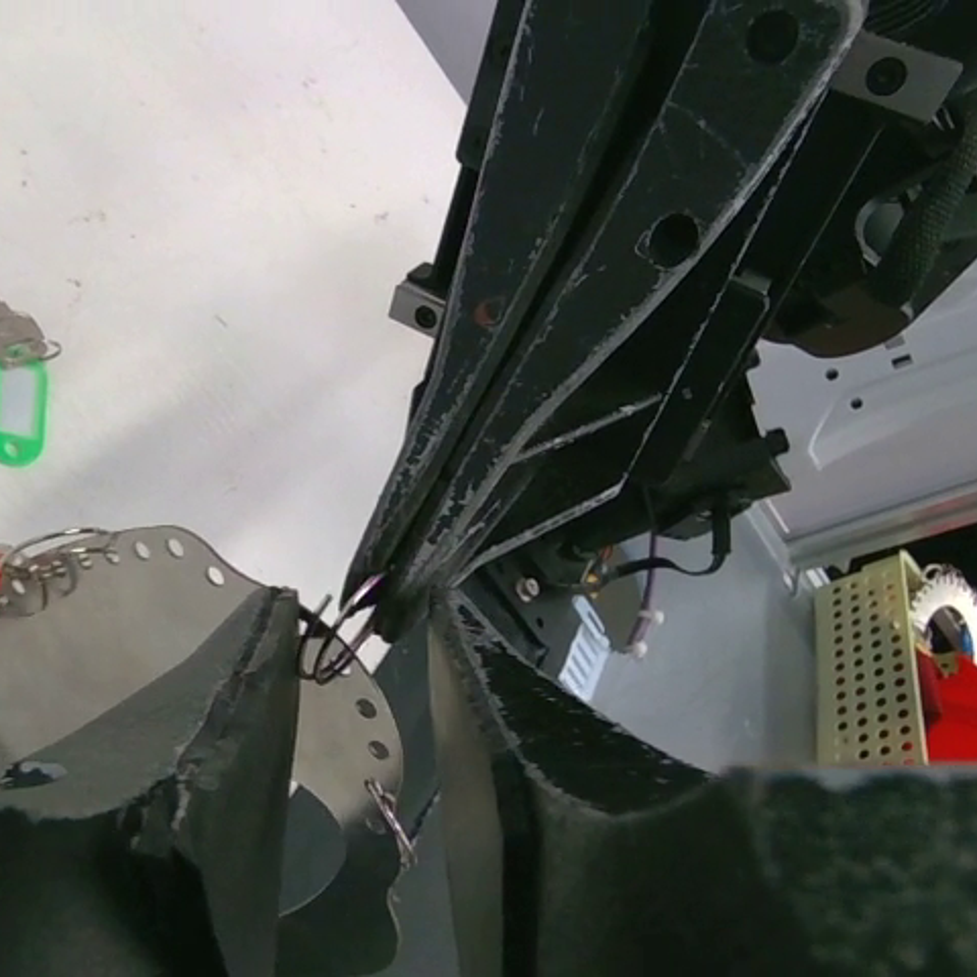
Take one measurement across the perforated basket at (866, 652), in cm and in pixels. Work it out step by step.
True size ≈ 7.7 cm
Edge pixels: (818, 663), (915, 659)
Size in pixels = √((915 − 818)² + (663 − 659)²) = 97 px
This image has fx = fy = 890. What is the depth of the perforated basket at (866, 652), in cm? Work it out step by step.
Distance from the camera = focal length × true size ÷ size in pixels = 890 × 7.7 ÷ 97 = 70.6 cm
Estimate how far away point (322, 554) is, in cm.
40.8
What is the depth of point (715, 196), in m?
0.14
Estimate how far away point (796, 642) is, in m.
0.76
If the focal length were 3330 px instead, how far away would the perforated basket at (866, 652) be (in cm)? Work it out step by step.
Distance from the camera = focal length × true size ÷ size in pixels = 3330 × 7.7 ÷ 97 = 264.3 cm
